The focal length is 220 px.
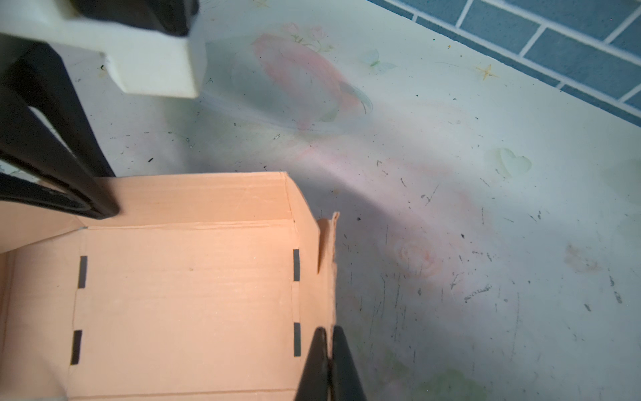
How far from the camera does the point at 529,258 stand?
202 millimetres

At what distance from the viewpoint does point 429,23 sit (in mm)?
339

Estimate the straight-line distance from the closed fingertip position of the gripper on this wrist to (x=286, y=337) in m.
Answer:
0.071

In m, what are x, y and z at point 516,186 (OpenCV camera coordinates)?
(0.196, -0.022, 0.232)

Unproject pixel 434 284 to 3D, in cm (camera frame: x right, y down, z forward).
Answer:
(9.0, 5.8, 18.7)

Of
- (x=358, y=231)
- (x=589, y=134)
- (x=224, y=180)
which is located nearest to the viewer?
(x=224, y=180)

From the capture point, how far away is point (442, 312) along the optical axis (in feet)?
0.588

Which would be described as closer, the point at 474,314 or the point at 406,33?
the point at 474,314

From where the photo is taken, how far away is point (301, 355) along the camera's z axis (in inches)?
5.94

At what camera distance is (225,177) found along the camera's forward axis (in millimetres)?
137

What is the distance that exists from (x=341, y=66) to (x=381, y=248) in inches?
8.85

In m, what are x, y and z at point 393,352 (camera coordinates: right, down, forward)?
(0.049, 0.098, 0.166)

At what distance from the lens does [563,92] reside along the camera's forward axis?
11.63 inches

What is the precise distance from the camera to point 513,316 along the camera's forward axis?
18.2cm

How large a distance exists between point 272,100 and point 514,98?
301mm

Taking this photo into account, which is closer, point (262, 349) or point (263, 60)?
point (262, 349)

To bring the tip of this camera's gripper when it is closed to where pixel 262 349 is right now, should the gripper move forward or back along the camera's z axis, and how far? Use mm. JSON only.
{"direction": "forward", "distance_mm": 56}

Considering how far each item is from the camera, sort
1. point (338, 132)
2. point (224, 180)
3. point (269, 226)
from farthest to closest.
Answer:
point (338, 132)
point (269, 226)
point (224, 180)

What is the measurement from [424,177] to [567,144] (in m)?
0.185

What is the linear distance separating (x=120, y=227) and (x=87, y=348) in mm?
75

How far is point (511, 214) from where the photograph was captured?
21.9 cm

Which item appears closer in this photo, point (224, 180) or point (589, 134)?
point (224, 180)

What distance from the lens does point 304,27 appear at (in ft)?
1.040

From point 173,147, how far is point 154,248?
4.33 inches

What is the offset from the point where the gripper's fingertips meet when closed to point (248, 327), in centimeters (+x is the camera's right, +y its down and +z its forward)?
(-5.2, 2.4, 5.8)

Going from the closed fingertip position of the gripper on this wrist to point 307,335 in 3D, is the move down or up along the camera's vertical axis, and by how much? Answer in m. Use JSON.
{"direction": "down", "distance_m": 0.030}

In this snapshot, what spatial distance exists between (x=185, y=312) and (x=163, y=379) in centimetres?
3.9
